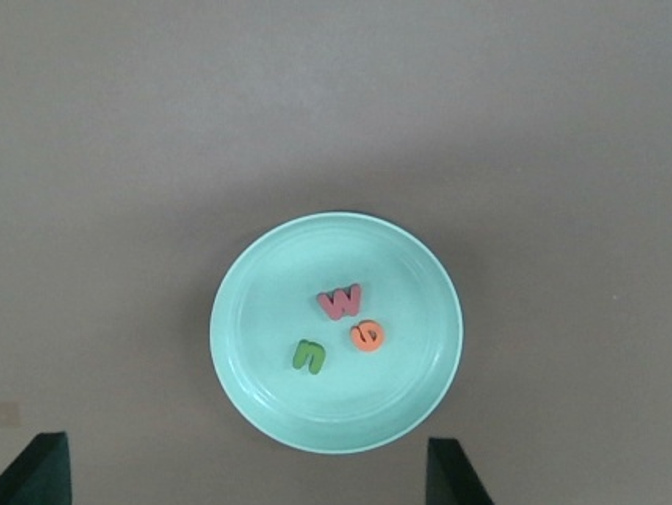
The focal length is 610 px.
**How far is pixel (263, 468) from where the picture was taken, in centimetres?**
53.0 centimetres

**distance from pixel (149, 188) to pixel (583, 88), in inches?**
13.7 inches

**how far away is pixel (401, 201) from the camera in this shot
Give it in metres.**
0.488 metres

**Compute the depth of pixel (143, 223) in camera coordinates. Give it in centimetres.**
48.3 centimetres

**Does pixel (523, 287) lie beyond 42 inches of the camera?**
No

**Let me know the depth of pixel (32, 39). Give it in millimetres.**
451 millimetres

